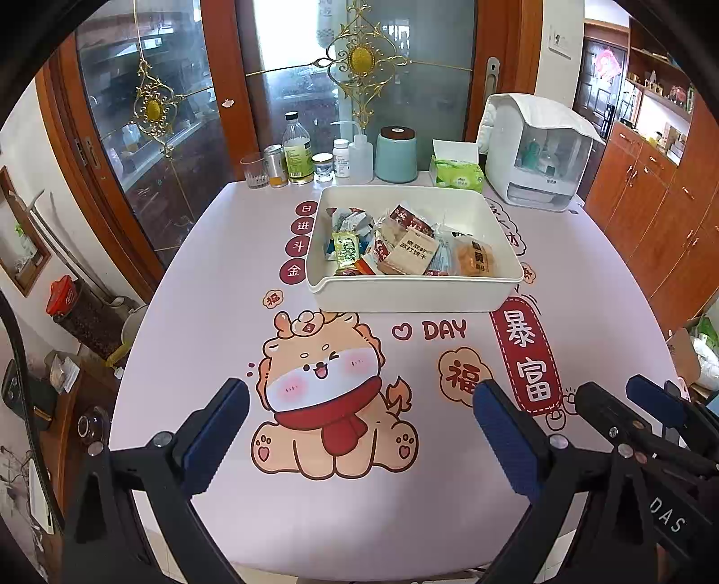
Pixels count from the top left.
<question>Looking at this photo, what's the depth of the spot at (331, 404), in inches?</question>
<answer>around 13.2 in</answer>
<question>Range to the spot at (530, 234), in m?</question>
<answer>around 0.540 m</answer>
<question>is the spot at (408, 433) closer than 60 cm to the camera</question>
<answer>yes</answer>
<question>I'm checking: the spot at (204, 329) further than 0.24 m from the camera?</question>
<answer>yes</answer>
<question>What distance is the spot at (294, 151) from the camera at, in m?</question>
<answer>around 0.597 m</answer>
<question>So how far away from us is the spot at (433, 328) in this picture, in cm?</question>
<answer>around 39.9 cm</answer>
